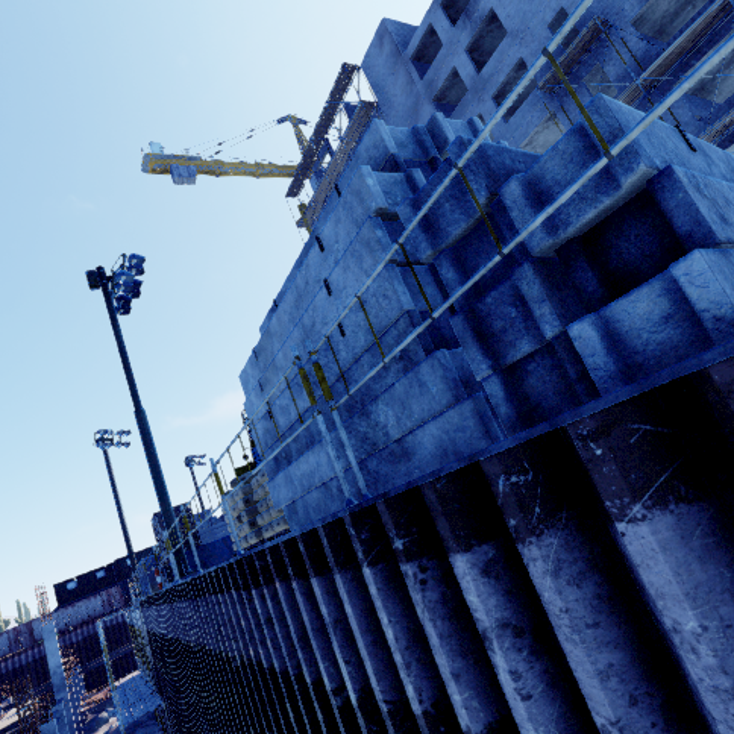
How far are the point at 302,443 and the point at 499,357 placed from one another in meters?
3.39

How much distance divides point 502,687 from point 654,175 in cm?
232

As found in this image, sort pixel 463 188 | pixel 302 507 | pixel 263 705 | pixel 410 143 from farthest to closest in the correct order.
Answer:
pixel 263 705 > pixel 302 507 > pixel 410 143 > pixel 463 188

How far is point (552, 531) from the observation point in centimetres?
184

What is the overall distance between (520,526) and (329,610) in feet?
8.10

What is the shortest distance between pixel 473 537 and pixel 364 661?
5.83 feet

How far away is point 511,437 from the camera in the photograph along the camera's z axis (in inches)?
87.8

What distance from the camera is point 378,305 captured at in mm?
3662

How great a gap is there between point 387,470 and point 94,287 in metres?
17.6

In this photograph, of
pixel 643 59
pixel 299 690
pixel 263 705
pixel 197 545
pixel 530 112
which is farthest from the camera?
pixel 530 112

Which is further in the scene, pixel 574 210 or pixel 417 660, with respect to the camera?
pixel 417 660

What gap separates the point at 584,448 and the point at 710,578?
50 cm

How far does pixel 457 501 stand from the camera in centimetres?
230

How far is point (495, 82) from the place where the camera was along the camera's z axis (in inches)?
1147

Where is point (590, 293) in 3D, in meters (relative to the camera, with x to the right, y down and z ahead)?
(1.03, -0.34, 2.14)

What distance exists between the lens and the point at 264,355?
19.4ft

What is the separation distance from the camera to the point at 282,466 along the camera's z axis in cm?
609

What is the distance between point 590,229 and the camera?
2.15m

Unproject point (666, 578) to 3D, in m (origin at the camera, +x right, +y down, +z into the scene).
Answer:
(0.92, 0.64, 1.43)

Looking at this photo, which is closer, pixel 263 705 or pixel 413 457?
pixel 413 457

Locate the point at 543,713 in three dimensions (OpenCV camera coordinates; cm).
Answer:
(77, 149, 207)

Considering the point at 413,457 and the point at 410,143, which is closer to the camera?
the point at 413,457

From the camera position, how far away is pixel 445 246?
2679mm
